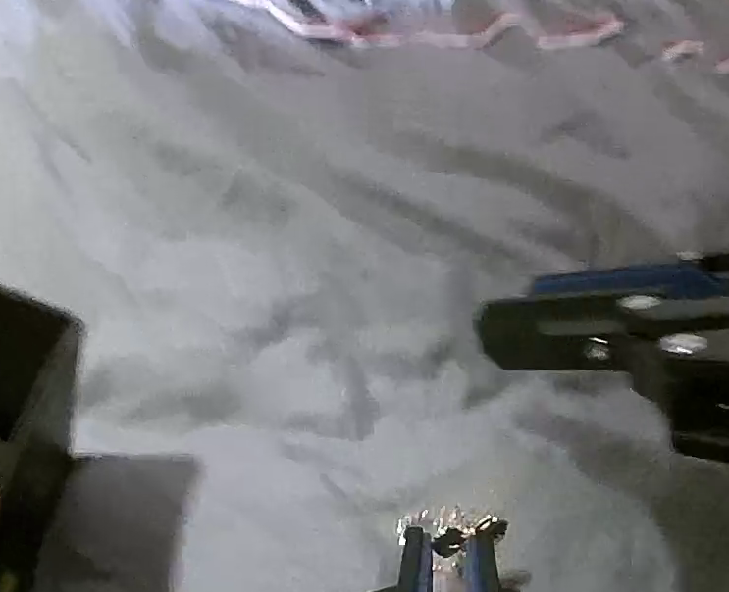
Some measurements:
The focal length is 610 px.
Could you estimate how far the spot at pixel (x=280, y=133) is from the camera? Measure in m.
0.259
Could you estimate how far the spot at pixel (x=622, y=587) is from the camera? Measure in m.
0.133
Could you estimate how far the spot at pixel (x=114, y=479) is from the camera? Measure in m.
0.159
Could you estimate how far the spot at pixel (x=93, y=539) is from the camera? Measure in m.
0.143
Could you estimate how far the spot at pixel (x=551, y=132) is from the camera? Measure in m.
0.289
Could you estimate how far the spot at pixel (x=73, y=106) is from the camera? Measure in m.
0.241
Find the real distance, not the image one, between the spot at pixel (x=622, y=587) and the spot at pixel (x=551, y=132). Measure in m.
0.224
